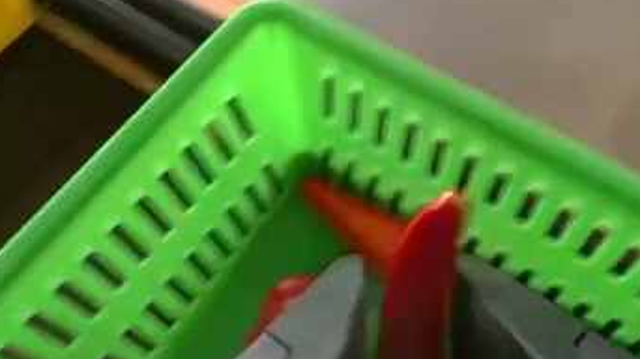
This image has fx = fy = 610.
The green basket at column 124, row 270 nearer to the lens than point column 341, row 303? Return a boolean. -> False
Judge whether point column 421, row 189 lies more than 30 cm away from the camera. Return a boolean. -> False
